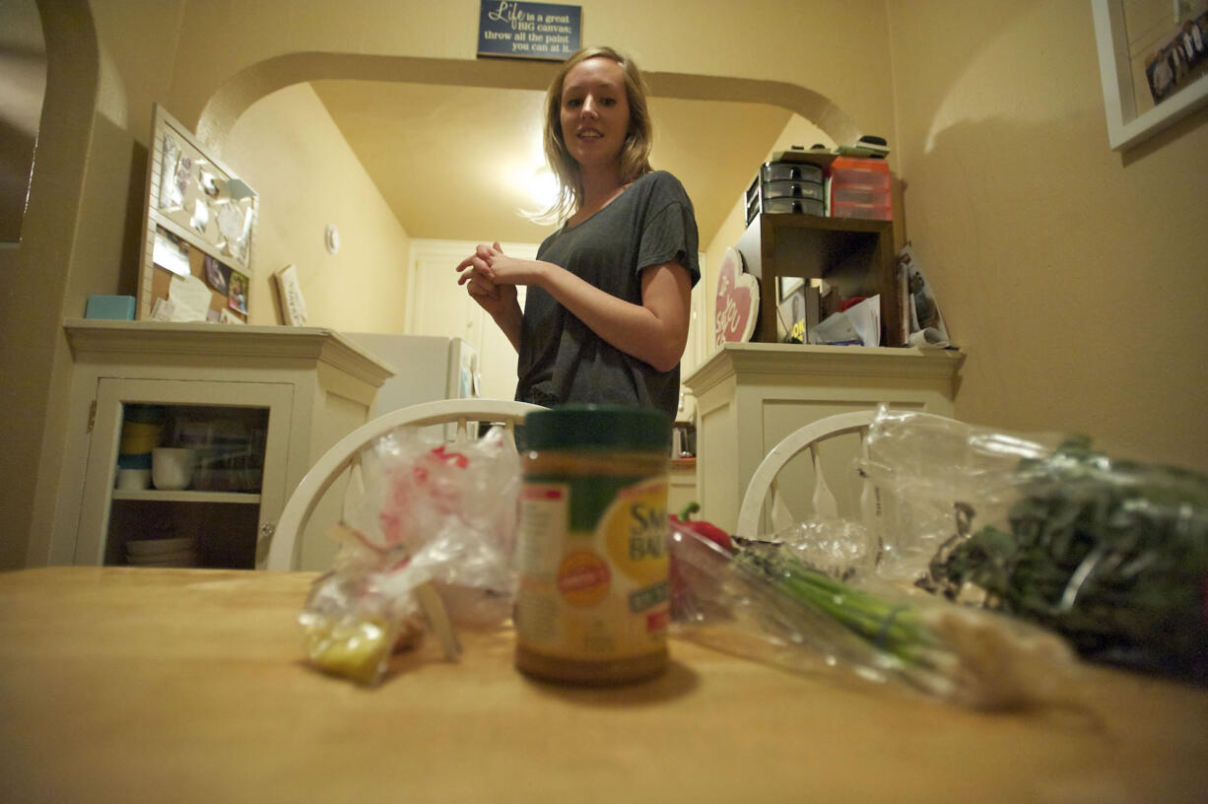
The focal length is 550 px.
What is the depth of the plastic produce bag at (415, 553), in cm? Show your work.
Endpoints: (382, 438), (380, 681)
Physical span: about 13.8 cm
Apparent span = sqrt((382 - 380)^2 + (681 - 438)^2) = 243 px
Depth = focal length * physical span / apparent span = 550 * 13.8 / 243 = 31.2 cm
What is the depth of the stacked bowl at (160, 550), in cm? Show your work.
Endpoints: (126, 552), (195, 552)
Physical span: about 15.3 cm
Apparent span = 195 - 126 = 69 px
Depth = focal length * physical span / apparent span = 550 * 15.3 / 69 = 122.0 cm
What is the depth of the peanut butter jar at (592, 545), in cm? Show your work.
Endpoints: (594, 407), (592, 686)
Physical span: about 12.7 cm
Apparent span = sqrt((594 - 592)^2 + (686 - 407)^2) = 279 px
Depth = focal length * physical span / apparent span = 550 * 12.7 / 279 = 25.0 cm
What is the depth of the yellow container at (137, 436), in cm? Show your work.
Endpoints: (120, 438), (160, 438)
Physical span: about 8.7 cm
Apparent span = 160 - 120 = 40 px
Depth = focal length * physical span / apparent span = 550 * 8.7 / 40 = 119.6 cm
